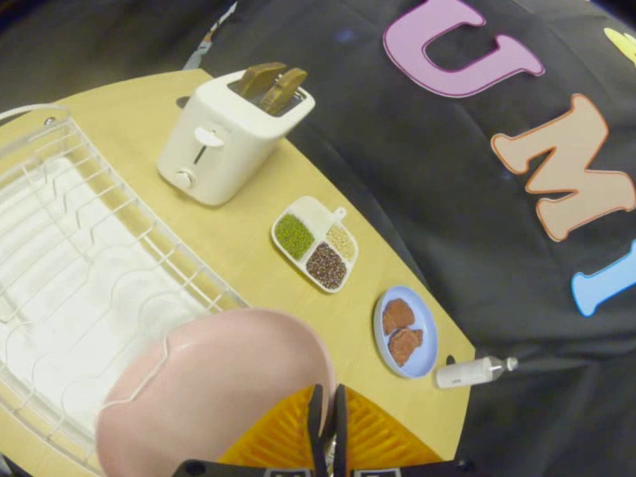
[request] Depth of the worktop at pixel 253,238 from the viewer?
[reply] It's 44.3 centimetres away.
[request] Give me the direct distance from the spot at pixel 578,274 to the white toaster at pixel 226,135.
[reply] About 82.1 centimetres apart.
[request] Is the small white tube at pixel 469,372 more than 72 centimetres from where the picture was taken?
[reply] No.
